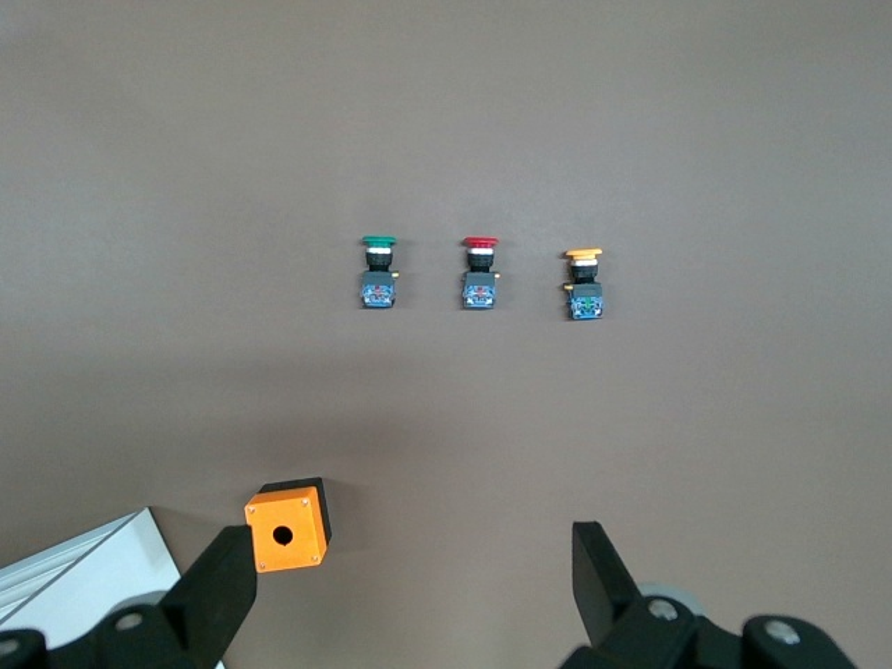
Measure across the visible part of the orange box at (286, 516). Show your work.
True size ≈ 9.4 cm
Edge pixels: (282, 483), (294, 567)
Apparent size = √((294 - 282)² + (567 - 483)²) = 85 px
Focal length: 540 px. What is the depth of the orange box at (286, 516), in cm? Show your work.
Depth = focal length × true size / apparent size = 540 × 9.4 / 85 = 59.7 cm
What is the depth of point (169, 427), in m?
0.631
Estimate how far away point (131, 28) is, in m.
0.581
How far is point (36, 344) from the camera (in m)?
0.618
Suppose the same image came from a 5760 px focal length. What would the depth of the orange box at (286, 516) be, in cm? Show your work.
Depth = focal length × true size / apparent size = 5760 × 9.4 / 85 = 637.0 cm
